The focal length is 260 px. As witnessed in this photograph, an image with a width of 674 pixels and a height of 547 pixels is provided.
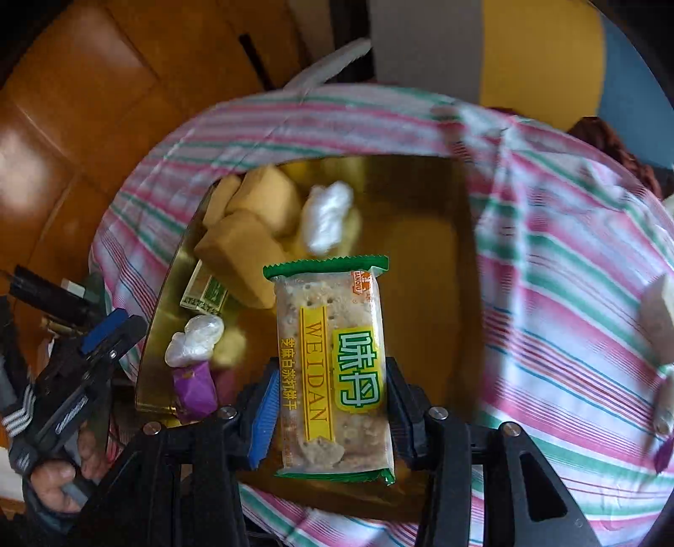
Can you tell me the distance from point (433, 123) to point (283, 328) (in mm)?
342

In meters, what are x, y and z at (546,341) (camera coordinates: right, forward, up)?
(0.184, 0.161, -0.040)

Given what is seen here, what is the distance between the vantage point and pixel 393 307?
0.692 ft

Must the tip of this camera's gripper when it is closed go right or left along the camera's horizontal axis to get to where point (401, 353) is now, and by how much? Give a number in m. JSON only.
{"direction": "right", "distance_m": 0.054}

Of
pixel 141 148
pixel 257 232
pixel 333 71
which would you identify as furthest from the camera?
pixel 141 148

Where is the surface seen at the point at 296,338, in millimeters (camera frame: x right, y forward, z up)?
(-15, 110, -19)

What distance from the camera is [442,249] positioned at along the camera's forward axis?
0.709 feet

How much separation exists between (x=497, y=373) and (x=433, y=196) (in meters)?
0.18

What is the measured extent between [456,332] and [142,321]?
0.815 ft

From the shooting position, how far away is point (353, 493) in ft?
0.50

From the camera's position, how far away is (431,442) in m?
0.07

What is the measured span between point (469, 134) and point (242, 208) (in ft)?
0.92

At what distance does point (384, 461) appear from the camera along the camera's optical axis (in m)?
0.09

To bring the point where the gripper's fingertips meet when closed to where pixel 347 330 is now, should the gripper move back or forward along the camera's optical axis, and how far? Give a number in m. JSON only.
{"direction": "back", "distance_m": 0.021}

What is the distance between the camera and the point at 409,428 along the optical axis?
0.234 ft

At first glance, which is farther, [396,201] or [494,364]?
[396,201]

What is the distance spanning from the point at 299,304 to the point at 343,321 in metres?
0.02

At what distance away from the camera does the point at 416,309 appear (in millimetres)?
205

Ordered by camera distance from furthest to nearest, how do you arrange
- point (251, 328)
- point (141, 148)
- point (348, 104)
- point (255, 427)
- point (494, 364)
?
1. point (141, 148)
2. point (348, 104)
3. point (251, 328)
4. point (494, 364)
5. point (255, 427)

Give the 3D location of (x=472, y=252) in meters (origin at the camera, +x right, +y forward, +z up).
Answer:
(0.108, 0.176, 0.032)

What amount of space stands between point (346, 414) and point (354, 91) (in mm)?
463

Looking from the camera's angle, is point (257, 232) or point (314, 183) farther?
point (314, 183)

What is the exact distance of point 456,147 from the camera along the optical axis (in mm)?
251

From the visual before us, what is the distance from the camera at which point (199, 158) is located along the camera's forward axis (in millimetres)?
414

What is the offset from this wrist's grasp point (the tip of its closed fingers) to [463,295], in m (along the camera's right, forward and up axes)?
(0.109, 0.067, 0.035)

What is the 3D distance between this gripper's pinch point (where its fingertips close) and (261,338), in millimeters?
123

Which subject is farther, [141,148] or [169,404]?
[141,148]
